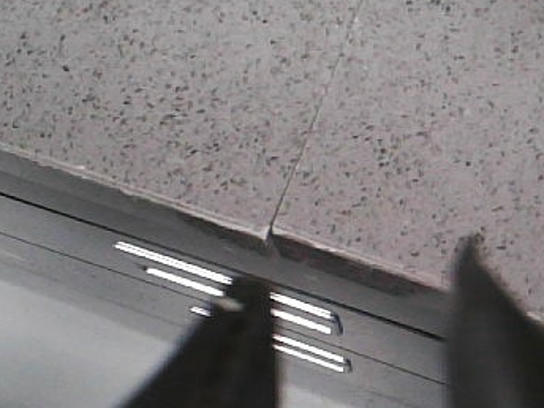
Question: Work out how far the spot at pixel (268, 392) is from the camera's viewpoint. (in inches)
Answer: I'd estimate 4.4 inches.

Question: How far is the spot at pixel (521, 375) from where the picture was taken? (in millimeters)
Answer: Approximately 97 millimeters.

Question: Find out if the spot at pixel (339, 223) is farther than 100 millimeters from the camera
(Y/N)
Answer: Y.

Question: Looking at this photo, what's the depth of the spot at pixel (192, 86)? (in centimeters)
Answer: I'd estimate 30.7 centimeters.

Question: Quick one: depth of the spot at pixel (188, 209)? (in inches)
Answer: Estimated at 11.5 inches.

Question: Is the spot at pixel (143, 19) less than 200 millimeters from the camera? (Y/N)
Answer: N.

